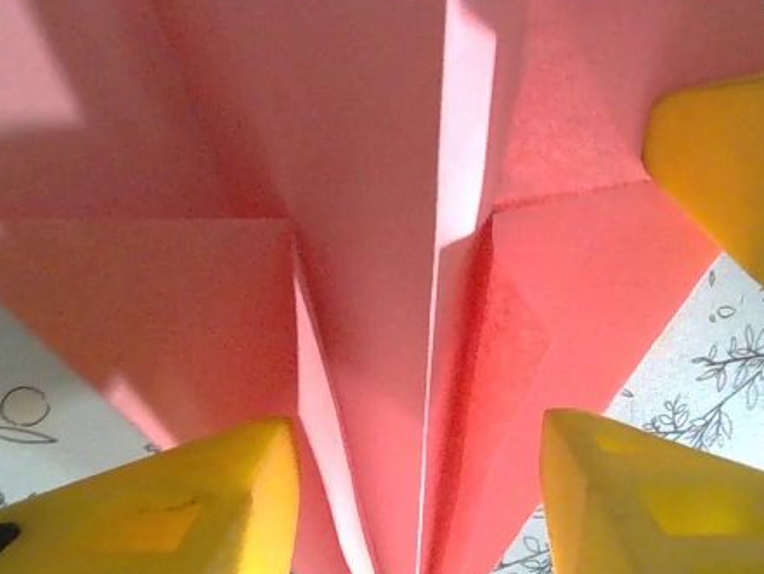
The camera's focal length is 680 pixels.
tell me up or down in the wrist image to point at the paper @ (250,40)
Answer in JSON.
Answer: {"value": "up"}
Teleop check — nudging the hand 1 centimeter forward, would it still be short of the paper @ (250,40)? Answer in JSON.
Answer: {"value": true}
For alignment with the paper @ (250,40), what lateral step should the arm take? Give it in centimetres. Answer in JSON. Count right as positive.
Answer: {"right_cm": -2.6}
